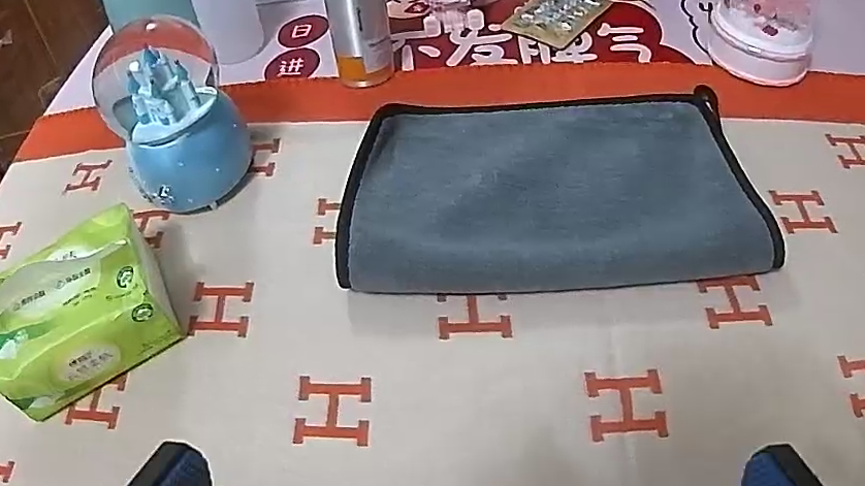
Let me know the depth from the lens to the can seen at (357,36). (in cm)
around 51.1 cm
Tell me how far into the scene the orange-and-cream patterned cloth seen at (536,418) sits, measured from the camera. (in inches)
around 14.1 in
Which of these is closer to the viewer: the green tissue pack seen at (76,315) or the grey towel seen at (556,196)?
the green tissue pack
